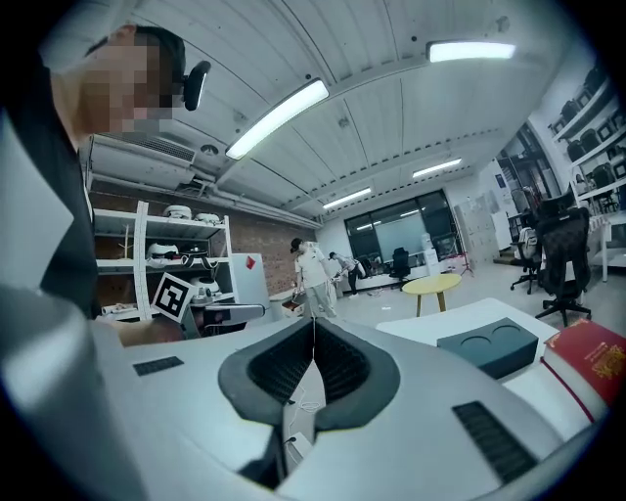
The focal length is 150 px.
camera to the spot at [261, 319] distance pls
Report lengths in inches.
About 77.4 in from the camera.

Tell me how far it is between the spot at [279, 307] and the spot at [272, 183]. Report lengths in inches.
Somewhere around 95.2 in.

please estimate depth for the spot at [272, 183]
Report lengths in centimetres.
Roughly 284.7 cm from the viewpoint.

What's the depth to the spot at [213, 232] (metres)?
That's 1.831 m.

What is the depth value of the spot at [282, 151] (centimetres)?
The depth is 204.3 cm.

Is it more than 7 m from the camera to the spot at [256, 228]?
no

